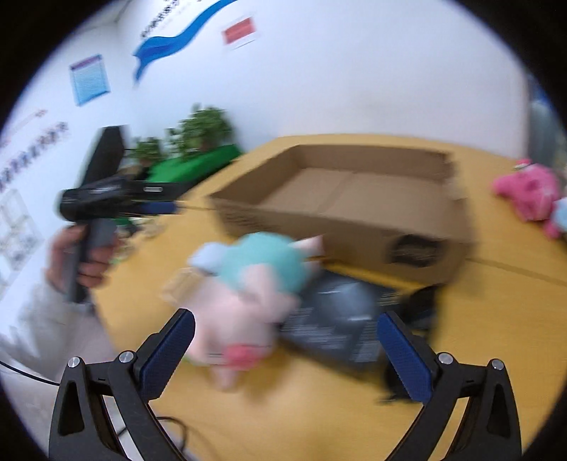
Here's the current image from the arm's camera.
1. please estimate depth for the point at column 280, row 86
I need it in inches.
38.9 in
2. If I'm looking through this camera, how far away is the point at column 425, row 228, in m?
0.293 m
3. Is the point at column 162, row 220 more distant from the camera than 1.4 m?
no
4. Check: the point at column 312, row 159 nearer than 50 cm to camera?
no
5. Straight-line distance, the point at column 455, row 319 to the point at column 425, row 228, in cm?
16.4 cm
